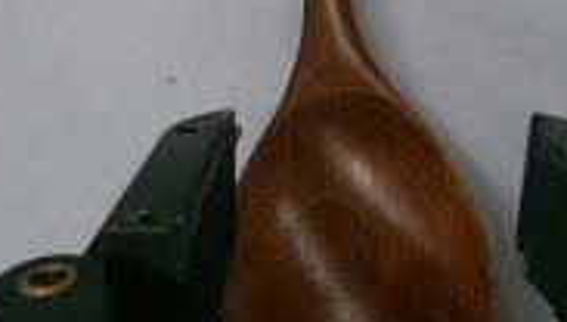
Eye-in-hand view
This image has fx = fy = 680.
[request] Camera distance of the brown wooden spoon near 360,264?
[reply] roughly 8.4cm
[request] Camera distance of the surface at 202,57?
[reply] roughly 13.3cm
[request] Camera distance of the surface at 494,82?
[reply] roughly 11.7cm
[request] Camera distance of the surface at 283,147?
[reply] roughly 9.4cm
